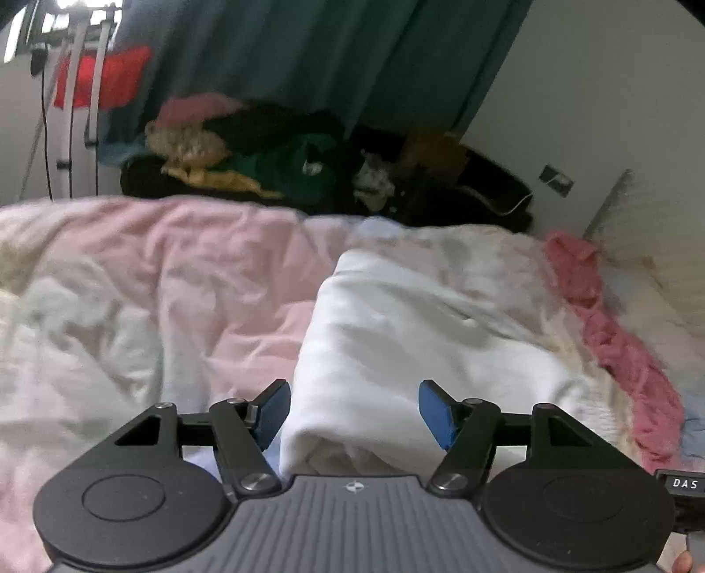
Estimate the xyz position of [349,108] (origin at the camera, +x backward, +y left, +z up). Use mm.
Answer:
(-1223, 17, 850)

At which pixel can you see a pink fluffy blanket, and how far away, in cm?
[617, 344], 57.7 cm

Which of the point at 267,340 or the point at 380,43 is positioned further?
the point at 380,43

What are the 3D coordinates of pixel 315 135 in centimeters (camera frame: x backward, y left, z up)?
(-99.0, 12.8, 57.4)

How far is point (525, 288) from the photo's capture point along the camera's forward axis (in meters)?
0.589

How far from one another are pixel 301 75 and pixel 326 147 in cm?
42.8

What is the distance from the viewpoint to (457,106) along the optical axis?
1.364 metres

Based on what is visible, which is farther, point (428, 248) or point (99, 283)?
point (428, 248)

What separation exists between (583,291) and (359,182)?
0.759m

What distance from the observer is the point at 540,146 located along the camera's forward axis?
1.198 meters

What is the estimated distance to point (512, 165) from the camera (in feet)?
4.400

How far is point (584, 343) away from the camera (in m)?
0.552

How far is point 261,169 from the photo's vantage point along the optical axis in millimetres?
880

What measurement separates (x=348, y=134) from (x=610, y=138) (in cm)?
114.4

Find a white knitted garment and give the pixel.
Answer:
(410,335)

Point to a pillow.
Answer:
(652, 247)

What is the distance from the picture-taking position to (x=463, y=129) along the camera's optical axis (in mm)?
1479

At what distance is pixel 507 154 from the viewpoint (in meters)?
1.351

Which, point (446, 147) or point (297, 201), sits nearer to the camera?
point (297, 201)

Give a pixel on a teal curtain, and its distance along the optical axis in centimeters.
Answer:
(309, 57), 102.0 centimeters

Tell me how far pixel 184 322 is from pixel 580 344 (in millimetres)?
662
